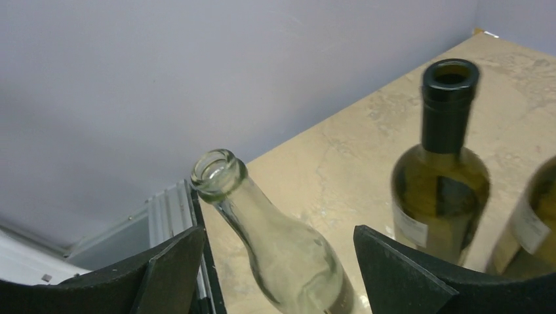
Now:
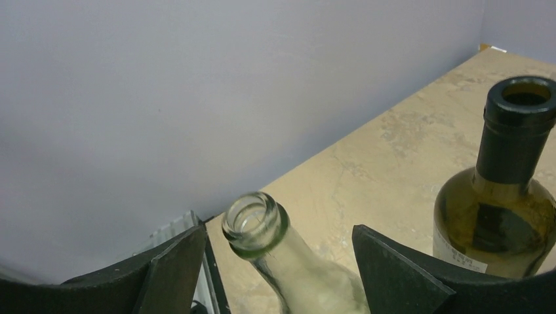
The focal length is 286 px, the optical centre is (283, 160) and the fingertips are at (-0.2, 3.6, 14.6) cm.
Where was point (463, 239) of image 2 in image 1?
[412, 204]
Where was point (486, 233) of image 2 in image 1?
[430, 199]
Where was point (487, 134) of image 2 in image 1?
[425, 110]
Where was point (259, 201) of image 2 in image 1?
[223, 157]
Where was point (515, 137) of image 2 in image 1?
[444, 112]
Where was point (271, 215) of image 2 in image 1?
[228, 165]
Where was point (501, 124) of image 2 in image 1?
[432, 100]
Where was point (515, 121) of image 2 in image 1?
[442, 97]
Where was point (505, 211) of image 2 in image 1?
[444, 179]
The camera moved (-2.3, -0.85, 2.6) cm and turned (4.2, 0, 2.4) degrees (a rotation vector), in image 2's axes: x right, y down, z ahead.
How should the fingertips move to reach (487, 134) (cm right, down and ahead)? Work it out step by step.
Same point in image 1: (425, 110)
Lens distortion: small
Without the rotation = (425, 110) rotated by (-4.2, 0, -2.4) degrees = (422, 126)
Shift in x = 422 - 487 = -65 px
Pixels from centre = 422 - 283 = 139 px
Depth = (focal length * move right - pixels from centre * move ahead) / shift = (286 * (-2.3) - 139 * 2.6) / (-65) = (-657.8 - 361.4) / (-65) = -1019.2 / (-65) = 15.7 cm
Right of the camera: about 11.4 cm
Down from the camera: about -1.5 cm
From the fingertips = (right, down, depth) - fingertips = (11.4, -1.5, 15.7) - (-0.2, 3.6, 14.6) = (11.6, -5.1, 1.1) cm
Between the fingers? no
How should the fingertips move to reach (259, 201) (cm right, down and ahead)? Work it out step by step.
Same point in image 1: (223, 157)
Lens distortion: small
Without the rotation = (223, 157) rotated by (-4.2, 0, -2.4) degrees = (223, 181)
Shift in x = 223 - 259 = -36 px
Pixels from centre = 223 - 283 = -60 px
Depth = (focal length * move right - pixels from centre * move ahead) / shift = (286 * (-2.3) - (-60) * 2.6) / (-36) = (-657.8 - (-156)) / (-36) = -501.8 / (-36) = 13.9 cm
Right of the camera = (x - centre x) * depth / focal length = (259 - 283) * 13.9 / 286 = -1.2 cm
Down from the camera = (y - centre y) * depth / focal length = (201 - 160) * 13.9 / 286 = 2.0 cm
From the fingertips = (right, down, depth) - fingertips = (-1.2, 2.0, 13.9) - (-0.2, 3.6, 14.6) = (-1.0, -1.6, -0.7) cm
Between the fingers? maybe
